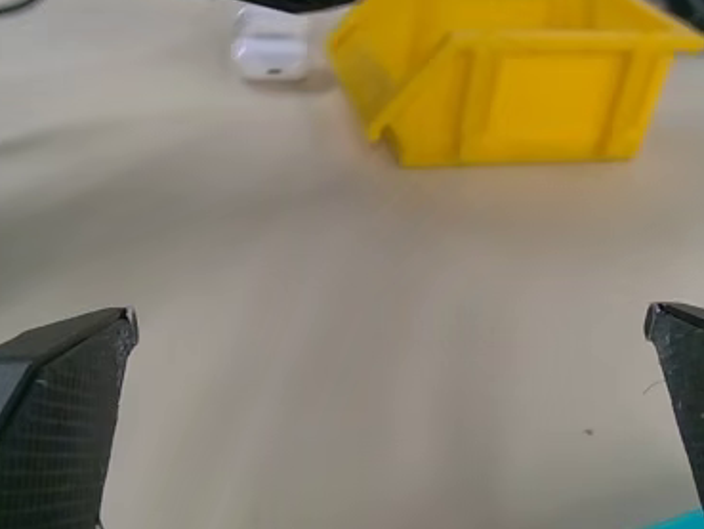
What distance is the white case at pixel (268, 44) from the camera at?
482 mm

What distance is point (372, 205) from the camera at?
378 mm

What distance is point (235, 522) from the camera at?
225 mm

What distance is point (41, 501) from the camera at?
71 mm

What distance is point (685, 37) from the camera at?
397 mm

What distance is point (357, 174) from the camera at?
402 mm

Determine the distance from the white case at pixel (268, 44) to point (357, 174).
135 mm

